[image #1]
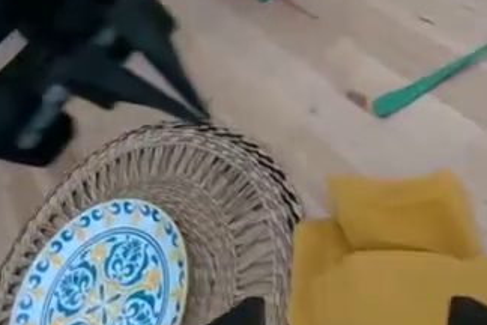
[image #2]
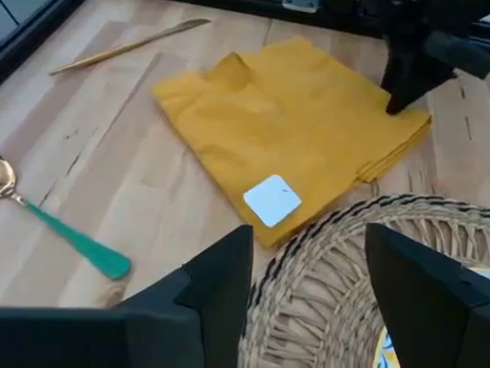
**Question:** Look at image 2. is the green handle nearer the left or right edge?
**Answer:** left

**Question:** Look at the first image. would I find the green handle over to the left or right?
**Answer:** right

